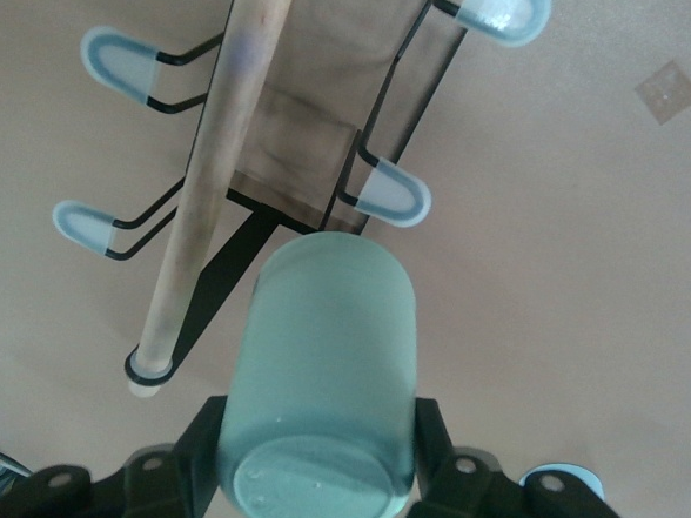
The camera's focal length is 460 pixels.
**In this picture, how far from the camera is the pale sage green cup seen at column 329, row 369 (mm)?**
About 128 millimetres.

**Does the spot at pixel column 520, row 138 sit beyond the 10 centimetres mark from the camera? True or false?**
True.

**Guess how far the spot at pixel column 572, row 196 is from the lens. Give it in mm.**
About 297 millimetres.

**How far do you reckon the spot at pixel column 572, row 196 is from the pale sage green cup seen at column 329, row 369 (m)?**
About 0.240 metres.

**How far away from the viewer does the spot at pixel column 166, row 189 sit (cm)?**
About 34.9 centimetres.

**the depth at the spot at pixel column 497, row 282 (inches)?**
About 13.3 inches.

